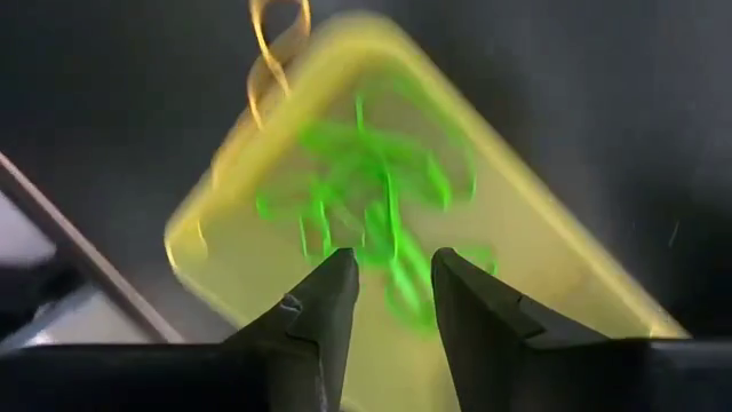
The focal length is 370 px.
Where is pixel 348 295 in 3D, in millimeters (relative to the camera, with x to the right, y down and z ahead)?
(-4, 21, 85)

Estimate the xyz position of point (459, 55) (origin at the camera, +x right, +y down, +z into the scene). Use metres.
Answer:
(0.042, -0.065, 0.165)

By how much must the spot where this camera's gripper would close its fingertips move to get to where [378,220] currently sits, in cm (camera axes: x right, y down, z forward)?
(-0.3, -0.9, 9.0)

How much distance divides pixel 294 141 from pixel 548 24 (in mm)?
126

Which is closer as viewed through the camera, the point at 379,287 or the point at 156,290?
the point at 379,287

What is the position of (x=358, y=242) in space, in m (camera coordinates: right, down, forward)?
(-0.003, 0.022, 0.207)

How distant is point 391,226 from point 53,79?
197 millimetres

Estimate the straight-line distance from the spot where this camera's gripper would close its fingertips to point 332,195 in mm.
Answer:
96

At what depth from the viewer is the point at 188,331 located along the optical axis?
0.259m

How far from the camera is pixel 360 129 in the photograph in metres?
0.182

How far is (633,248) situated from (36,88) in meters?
0.328

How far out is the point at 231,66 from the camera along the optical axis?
181 millimetres

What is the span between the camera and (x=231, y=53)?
178 mm

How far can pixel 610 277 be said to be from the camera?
197 millimetres

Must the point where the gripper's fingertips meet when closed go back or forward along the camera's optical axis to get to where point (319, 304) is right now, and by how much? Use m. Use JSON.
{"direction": "back", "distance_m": 0.039}

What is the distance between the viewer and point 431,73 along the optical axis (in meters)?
0.169

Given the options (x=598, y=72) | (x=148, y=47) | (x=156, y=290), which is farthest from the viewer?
(x=156, y=290)

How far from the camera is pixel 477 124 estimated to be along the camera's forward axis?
0.175m

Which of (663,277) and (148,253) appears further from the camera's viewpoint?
(148,253)

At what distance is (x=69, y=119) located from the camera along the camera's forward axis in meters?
0.206

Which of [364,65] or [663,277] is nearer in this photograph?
[364,65]

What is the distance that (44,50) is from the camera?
19.2 centimetres

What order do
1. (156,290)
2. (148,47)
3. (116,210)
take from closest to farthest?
(148,47) → (116,210) → (156,290)

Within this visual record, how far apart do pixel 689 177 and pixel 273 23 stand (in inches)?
8.07

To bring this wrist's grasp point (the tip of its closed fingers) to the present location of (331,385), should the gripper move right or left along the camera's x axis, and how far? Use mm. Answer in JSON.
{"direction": "left", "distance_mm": 17}

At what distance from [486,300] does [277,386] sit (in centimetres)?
4.6

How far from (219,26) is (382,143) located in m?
0.095
